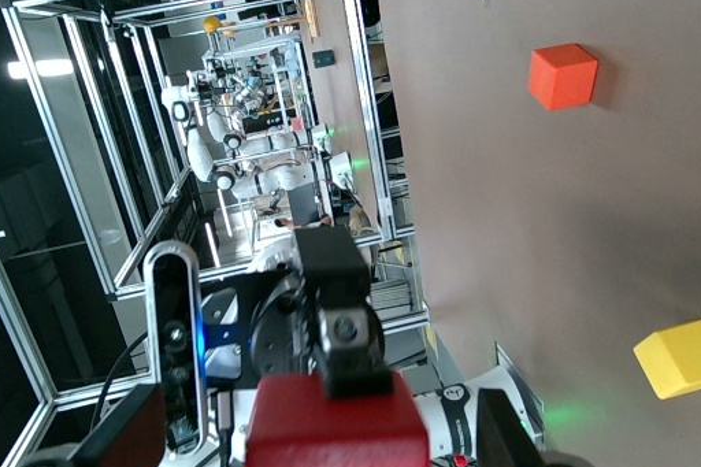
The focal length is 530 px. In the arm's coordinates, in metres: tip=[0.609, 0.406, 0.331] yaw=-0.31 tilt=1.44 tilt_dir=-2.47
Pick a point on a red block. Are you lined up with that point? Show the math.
Red block: at (336, 456)
Going straight down, the gripper lands at: (324, 397)
Offset right in the image ~ 0.018 m
Offset up in the image ~ 0.007 m (measured in the arm's xy plane; from this camera angle, the point appears below the landing spot)
Image right, in the arm's axes = (cos(yaw), sin(yaw)) = (cos(-0.31), sin(-0.31)) = (0.952, -0.305)
Image up, in the arm's axes = (-sin(yaw), cos(yaw)) = (0.305, 0.952)
Move = offset right * image right + offset up * image up = 0.018 * (0.952, -0.305) + 0.007 * (0.305, 0.952) = (0.019, 0.001) m
Target = tip + move = (0.609, 0.406) + (0.019, 0.001) = (0.628, 0.407) m
Length of the move = sqrt(0.019**2 + 0.001**2) = 0.019 m
Lined up (within 0.02 m)? 0.019 < 0.02, so yes
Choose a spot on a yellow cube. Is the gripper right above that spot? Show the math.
Yellow cube: at (685, 356)
Going straight down, the gripper lands at: (324, 397)
Offset right in the image ~ 0.001 m
Offset up in the image ~ -0.283 m (measured in the arm's xy plane; from this camera angle, the point appears above the landing spot)
Image right, in the arm's axes = (cos(yaw), sin(yaw)) = (cos(-0.31), sin(-0.31)) = (0.952, -0.305)
Image up, in the arm's axes = (-sin(yaw), cos(yaw)) = (0.305, 0.952)
Move = offset right * image right + offset up * image up = 0.001 * (0.952, -0.305) + (-0.283) * (0.305, 0.952) = (-0.085, -0.270) m
Target = tip + move = (0.609, 0.406) + (-0.085, -0.270) = (0.524, 0.136) m
Length of the move = sqrt((-0.085)**2 + (-0.270)**2) = 0.283 m
Lined up (within 0.02 m)? 0.283 >= 0.02, so no
